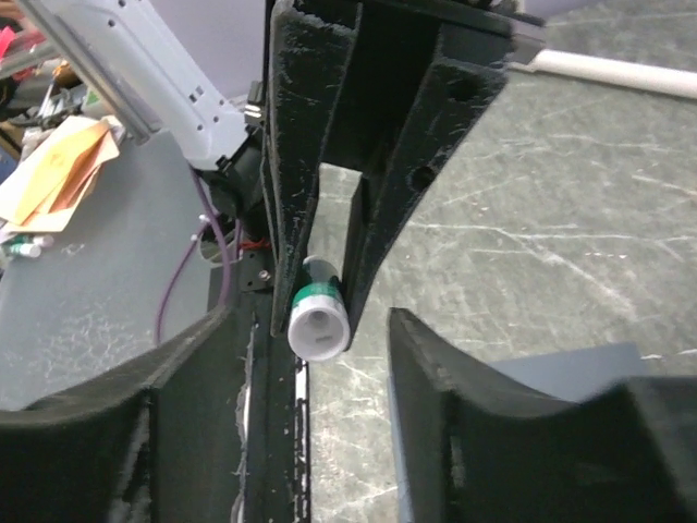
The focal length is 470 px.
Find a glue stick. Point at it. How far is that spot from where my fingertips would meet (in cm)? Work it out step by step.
Where the fingertips would meet: at (312, 319), depth ≈ 14.9 cm
Glue stick: at (317, 329), depth ≈ 15.1 cm
Forward = object depth - fingertip depth = 15.1 - 14.9 = 0.2 cm
Right of the fingertips ≈ 0.1 cm
Down from the fingertips ≈ 0.4 cm
Straight-line distance = sqrt(forward^2 + right^2 + down^2) = sqrt(0.2^2 + 0.1^2 + 0.4^2) = 0.5 cm
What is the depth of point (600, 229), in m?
0.476
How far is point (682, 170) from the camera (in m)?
0.482
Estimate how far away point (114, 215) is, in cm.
72.7
